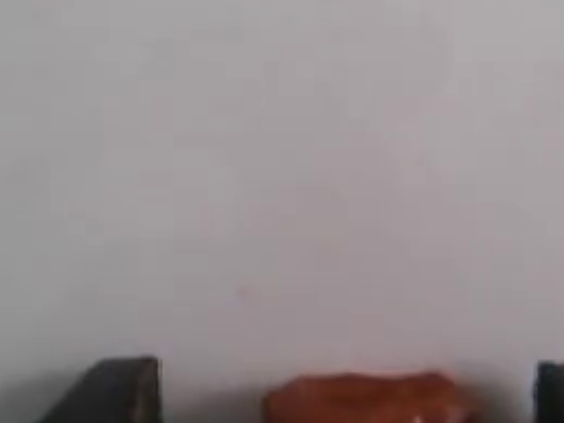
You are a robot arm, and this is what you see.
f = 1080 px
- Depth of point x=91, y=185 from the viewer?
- 5.0 inches
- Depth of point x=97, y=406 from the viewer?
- 4.1 inches
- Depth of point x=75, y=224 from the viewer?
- 5.0 inches
